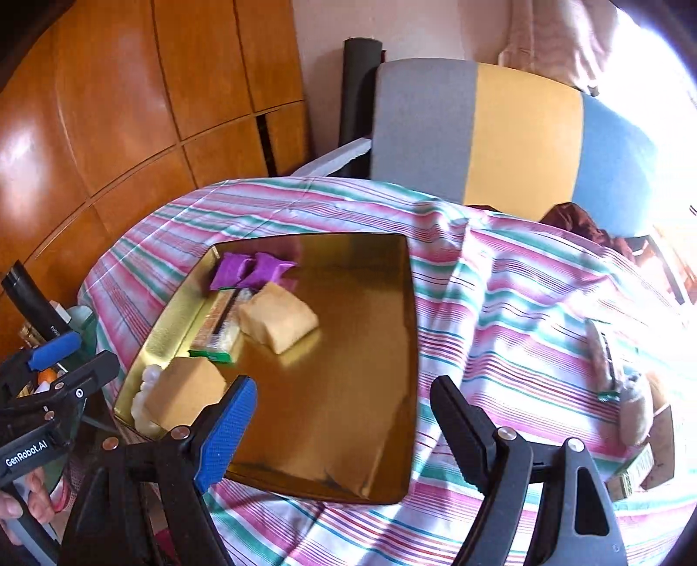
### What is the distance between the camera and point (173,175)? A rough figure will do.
0.73 meters.

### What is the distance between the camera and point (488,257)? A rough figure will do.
0.35 meters.

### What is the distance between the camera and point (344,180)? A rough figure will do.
0.50 meters.

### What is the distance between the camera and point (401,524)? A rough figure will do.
0.15 meters.

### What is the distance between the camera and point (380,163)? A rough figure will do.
0.92 meters.

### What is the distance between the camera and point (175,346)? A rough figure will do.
0.28 meters.

